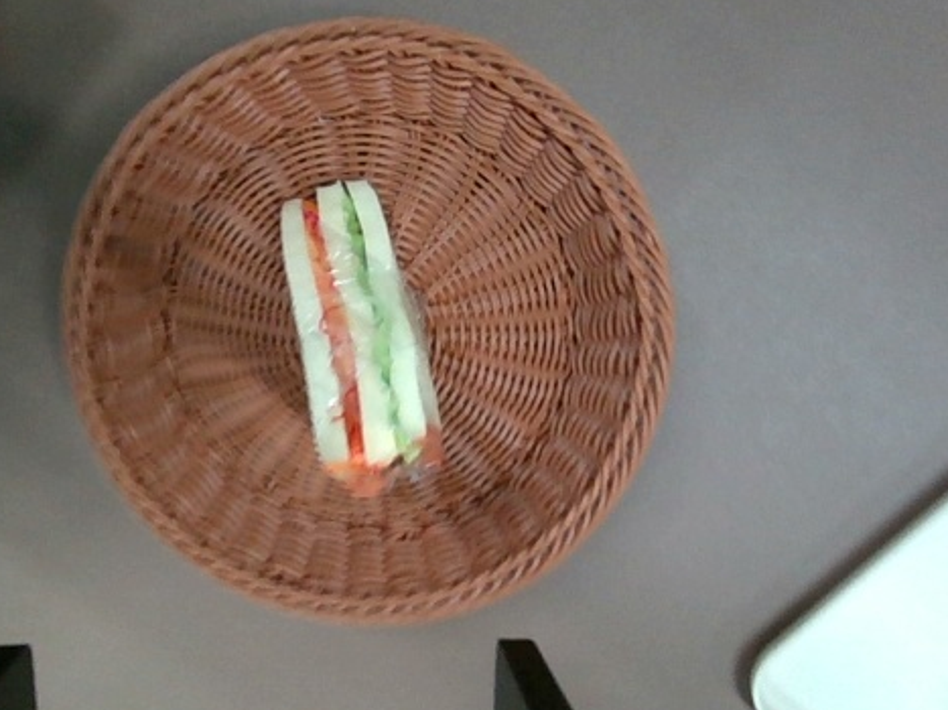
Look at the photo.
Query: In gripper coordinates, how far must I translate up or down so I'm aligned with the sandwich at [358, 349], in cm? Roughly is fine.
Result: You'd move 4 centimeters up.
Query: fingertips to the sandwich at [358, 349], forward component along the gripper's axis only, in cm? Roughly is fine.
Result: Approximately 17 centimeters.
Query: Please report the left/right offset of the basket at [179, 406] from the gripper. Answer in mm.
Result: Maybe 91 millimeters to the left.
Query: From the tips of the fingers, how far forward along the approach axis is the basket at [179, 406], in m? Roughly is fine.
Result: Looks like 0.28 meters.
